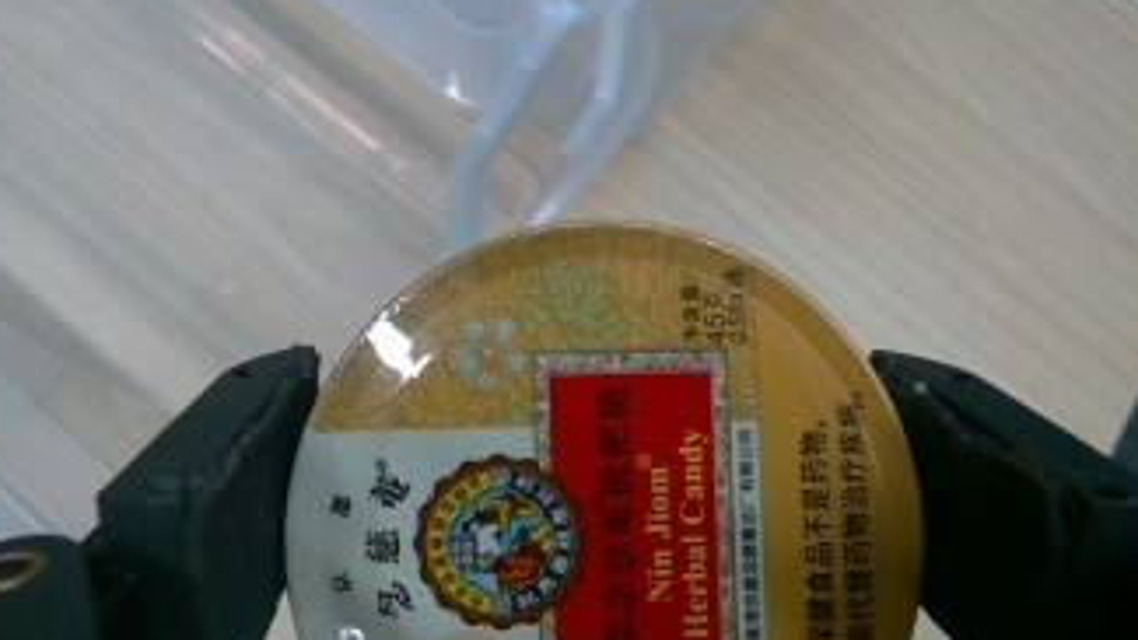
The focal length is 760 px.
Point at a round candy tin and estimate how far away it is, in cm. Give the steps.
Position in the image: (604, 515)
Edge pixels: (295, 494), (915, 494)
Span in pixels = 915 - 295 = 620 px
Actual span ≈ 5.8 cm
Distance = focal length · actual span / span in pixels = 760 · 5.8 / 620 = 7.1 cm
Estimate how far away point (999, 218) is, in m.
0.318
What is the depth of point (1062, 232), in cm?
32.1
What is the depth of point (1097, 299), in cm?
31.4
